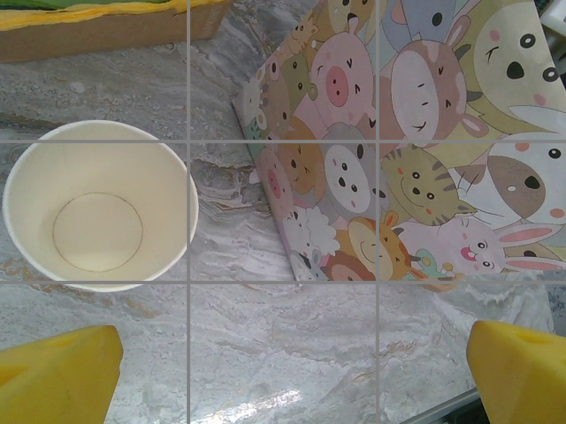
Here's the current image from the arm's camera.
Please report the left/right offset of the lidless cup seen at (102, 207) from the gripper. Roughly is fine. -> left: 6 inches
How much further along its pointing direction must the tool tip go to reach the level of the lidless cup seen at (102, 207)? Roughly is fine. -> 7 inches
